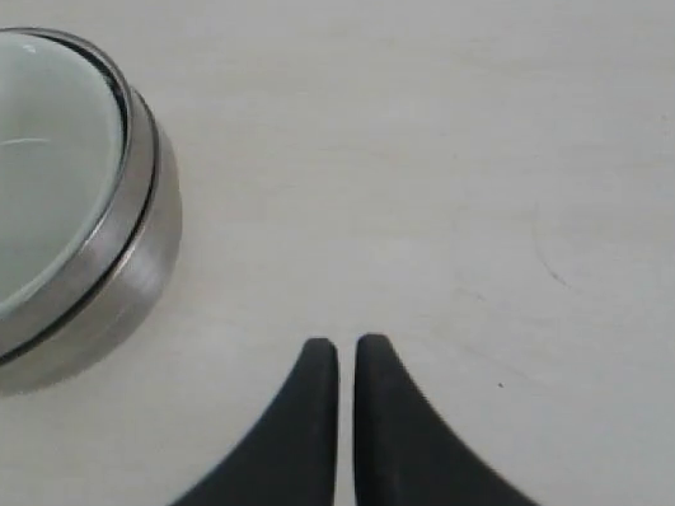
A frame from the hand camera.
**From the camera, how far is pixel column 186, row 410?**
252 millimeters

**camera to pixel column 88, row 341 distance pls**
223 millimeters

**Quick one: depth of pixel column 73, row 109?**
250 millimeters

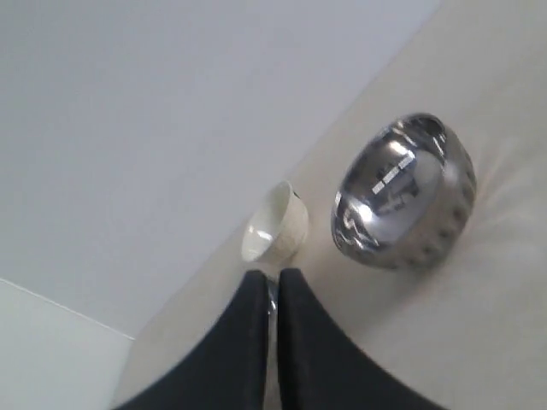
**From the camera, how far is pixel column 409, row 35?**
617 millimeters

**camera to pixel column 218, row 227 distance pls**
859 millimeters

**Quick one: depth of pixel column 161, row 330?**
949 millimeters

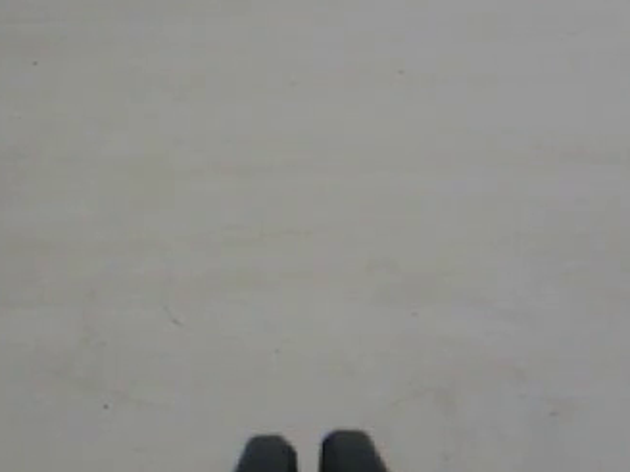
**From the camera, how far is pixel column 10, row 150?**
509 millimeters

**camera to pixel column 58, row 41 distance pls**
613 millimeters

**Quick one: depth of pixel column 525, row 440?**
323 millimeters

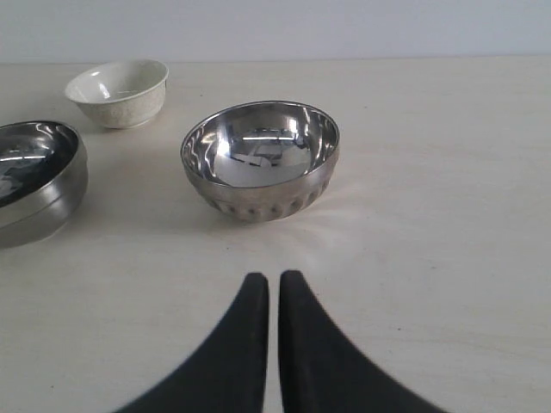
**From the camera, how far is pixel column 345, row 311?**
298 millimeters

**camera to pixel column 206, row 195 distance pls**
332 millimeters

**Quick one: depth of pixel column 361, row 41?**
628 millimeters

